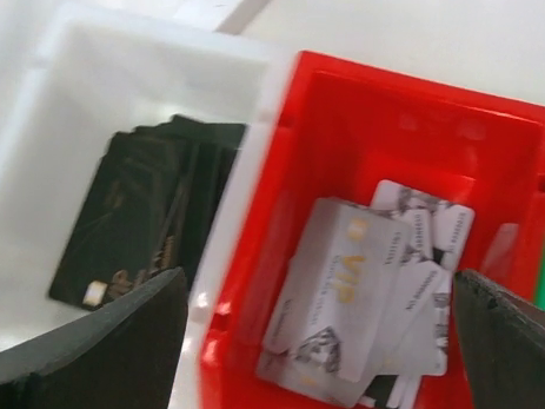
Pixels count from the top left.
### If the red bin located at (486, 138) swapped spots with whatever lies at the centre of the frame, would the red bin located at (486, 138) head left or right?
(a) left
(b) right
(a) left

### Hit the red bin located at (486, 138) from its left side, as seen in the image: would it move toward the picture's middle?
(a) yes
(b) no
(b) no

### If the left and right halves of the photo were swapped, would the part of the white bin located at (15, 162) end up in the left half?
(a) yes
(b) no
(b) no

